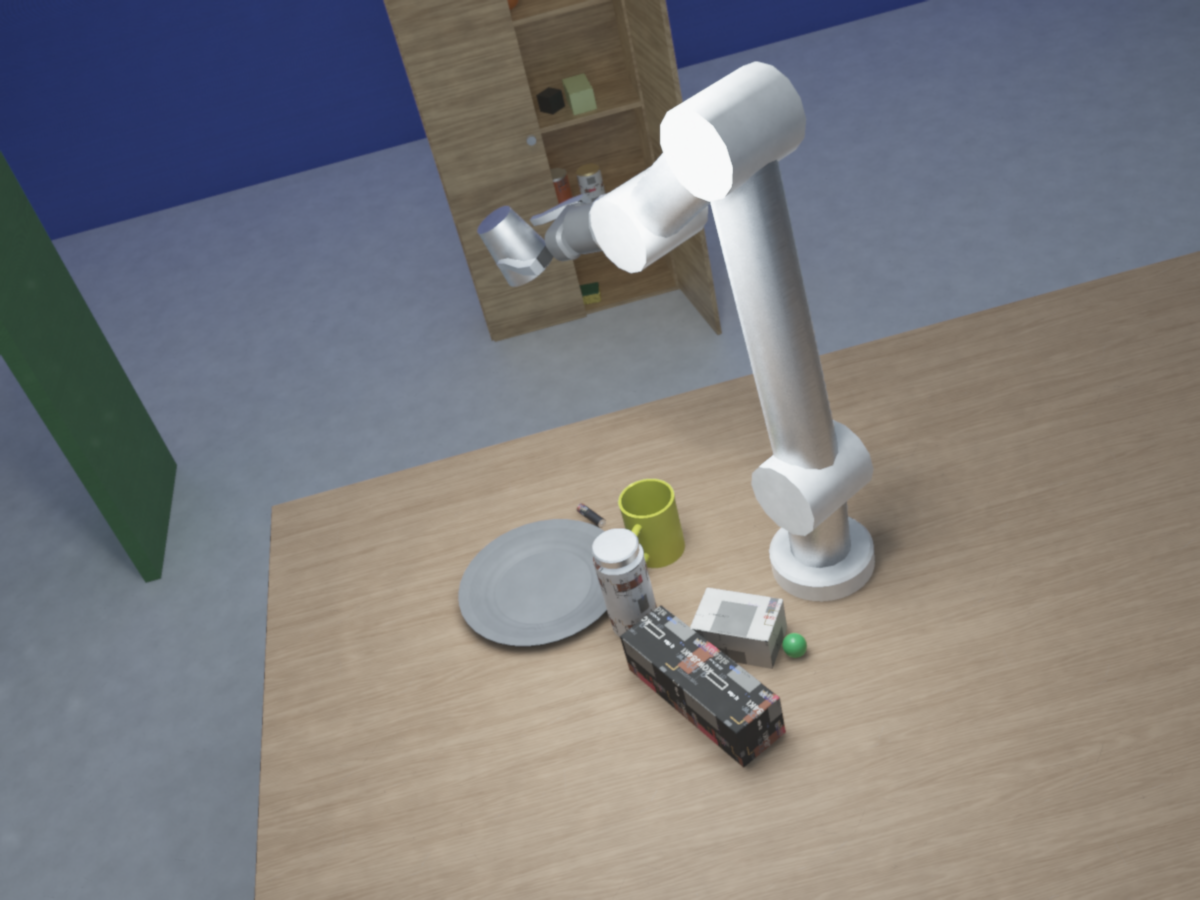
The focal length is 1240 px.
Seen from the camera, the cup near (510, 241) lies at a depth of 1.7 m.
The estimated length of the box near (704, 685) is 0.2 m.
